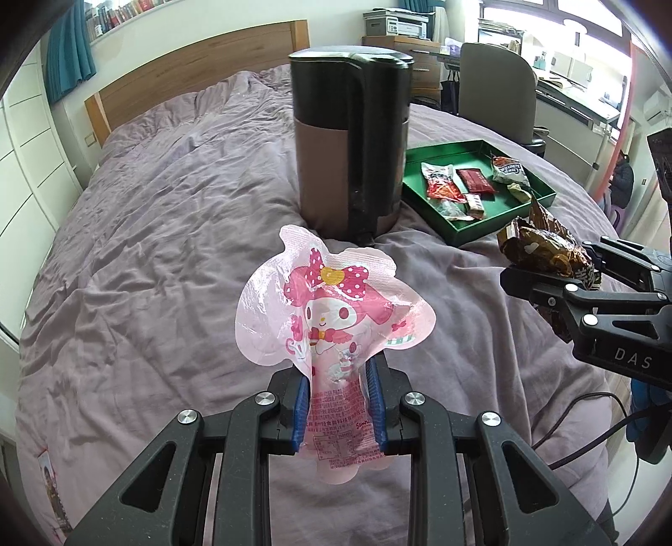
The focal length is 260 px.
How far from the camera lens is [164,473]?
1.78 inches

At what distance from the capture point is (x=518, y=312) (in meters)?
0.225

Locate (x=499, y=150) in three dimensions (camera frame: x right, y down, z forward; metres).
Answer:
(0.351, -0.290, 0.423)

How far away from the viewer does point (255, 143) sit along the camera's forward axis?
523mm

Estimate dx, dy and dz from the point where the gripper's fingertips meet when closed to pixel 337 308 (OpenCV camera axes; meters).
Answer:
(0.000, -0.024, -0.022)

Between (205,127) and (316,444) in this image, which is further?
(205,127)

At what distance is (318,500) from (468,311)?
22.1cm

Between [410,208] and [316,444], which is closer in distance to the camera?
[316,444]

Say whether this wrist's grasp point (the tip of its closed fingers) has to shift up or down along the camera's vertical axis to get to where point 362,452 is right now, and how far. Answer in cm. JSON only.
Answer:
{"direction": "down", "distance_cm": 3.4}

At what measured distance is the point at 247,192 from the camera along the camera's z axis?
0.379 meters

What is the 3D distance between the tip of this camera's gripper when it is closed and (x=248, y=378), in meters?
0.129

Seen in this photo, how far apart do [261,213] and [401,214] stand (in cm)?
20.1

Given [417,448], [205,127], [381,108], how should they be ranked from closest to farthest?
[417,448]
[381,108]
[205,127]

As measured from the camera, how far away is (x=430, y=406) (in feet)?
0.240

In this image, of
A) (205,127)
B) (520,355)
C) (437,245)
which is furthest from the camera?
(205,127)

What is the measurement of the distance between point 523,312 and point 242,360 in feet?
0.967

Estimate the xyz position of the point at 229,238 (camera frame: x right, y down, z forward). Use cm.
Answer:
(-14.5, -6.1, 32.2)

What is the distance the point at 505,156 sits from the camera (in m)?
0.413

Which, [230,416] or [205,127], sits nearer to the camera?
[230,416]

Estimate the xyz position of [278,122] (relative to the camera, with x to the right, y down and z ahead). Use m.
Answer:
(-0.167, -0.462, 0.617)

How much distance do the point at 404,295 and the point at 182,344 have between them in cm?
23.6

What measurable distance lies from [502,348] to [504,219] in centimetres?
20.4

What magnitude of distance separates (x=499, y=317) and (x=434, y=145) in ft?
1.230

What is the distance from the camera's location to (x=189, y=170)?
0.461m

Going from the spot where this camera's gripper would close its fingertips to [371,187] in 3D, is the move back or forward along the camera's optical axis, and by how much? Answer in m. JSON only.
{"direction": "forward", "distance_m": 0.077}

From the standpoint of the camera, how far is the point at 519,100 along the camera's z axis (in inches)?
25.96

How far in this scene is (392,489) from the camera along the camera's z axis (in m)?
0.153
